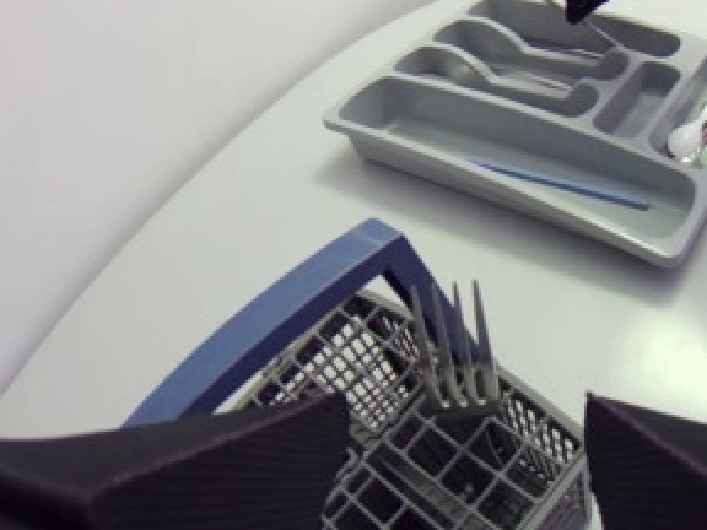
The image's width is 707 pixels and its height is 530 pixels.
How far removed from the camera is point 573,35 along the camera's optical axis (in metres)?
0.56

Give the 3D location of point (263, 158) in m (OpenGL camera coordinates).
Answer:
(-0.108, 0.123, -0.640)

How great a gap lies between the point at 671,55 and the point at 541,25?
166 mm

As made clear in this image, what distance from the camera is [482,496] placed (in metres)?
0.20

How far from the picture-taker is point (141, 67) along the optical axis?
0.60 metres

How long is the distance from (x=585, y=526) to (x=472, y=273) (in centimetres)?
21.0

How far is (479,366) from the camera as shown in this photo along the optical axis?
22.5 centimetres

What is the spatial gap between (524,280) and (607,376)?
0.332ft

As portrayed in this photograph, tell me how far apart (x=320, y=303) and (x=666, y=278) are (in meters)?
0.29

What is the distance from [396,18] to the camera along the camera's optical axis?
84.4cm

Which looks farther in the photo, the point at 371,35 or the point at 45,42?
the point at 371,35

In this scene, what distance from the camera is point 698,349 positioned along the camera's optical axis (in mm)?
305

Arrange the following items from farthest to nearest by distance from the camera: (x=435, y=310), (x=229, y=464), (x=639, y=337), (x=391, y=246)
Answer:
(x=639, y=337)
(x=435, y=310)
(x=391, y=246)
(x=229, y=464)

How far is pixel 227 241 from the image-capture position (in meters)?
0.56

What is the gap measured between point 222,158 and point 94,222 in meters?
0.18

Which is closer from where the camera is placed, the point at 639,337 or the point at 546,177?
the point at 639,337

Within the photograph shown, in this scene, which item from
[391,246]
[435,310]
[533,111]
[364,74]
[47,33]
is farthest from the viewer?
[364,74]

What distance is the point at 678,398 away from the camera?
29.1 cm

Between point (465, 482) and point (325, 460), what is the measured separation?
0.13 meters

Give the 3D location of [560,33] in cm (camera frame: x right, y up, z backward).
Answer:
(22.7, 27.0, -56.8)

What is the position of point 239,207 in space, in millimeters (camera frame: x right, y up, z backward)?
(-125, 61, -594)

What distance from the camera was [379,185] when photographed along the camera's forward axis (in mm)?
529
